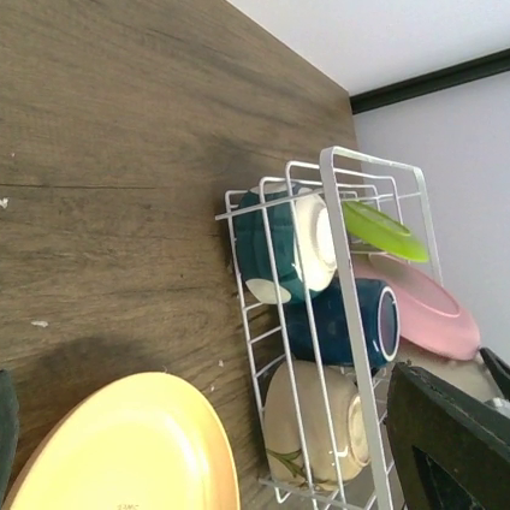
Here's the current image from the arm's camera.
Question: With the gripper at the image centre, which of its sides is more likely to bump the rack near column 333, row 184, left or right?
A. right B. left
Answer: A

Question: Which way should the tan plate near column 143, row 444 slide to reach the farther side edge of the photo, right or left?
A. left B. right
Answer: B

